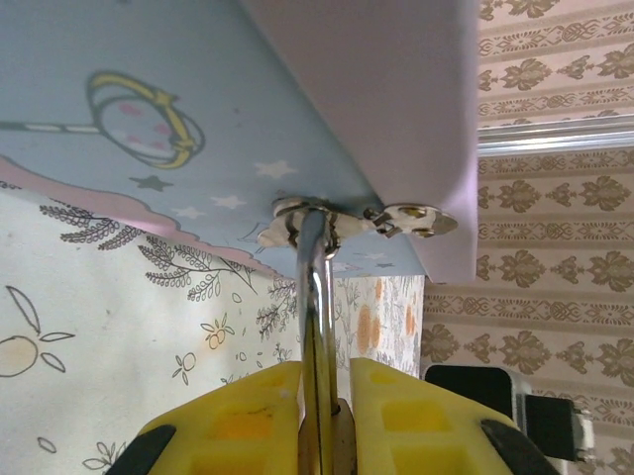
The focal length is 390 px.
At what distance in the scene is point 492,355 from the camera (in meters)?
0.627

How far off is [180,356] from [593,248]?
0.719 m

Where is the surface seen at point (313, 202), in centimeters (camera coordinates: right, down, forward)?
(-0.1, -0.7, 7.9)

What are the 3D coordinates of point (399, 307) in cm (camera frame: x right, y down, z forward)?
(9.2, 8.1, 45.0)

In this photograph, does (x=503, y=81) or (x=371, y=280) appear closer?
(x=371, y=280)

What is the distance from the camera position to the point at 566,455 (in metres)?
0.155

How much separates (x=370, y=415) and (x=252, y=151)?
49 millimetres

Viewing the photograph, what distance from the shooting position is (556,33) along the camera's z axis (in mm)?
547

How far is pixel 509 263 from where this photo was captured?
67.4 cm

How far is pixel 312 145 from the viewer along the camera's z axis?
0.060m

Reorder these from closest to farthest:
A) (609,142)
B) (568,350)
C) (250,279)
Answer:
(250,279) < (568,350) < (609,142)

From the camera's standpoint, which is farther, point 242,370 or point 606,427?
point 606,427

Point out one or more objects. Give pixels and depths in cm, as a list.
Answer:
- shackle [315,287]: 7.5 cm
- hasp [297,210]: 7.8 cm

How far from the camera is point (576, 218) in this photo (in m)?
0.664

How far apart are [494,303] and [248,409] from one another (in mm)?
669

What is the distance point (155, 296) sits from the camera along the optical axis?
0.108m

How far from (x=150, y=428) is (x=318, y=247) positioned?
0.139 feet

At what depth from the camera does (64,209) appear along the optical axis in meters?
0.084
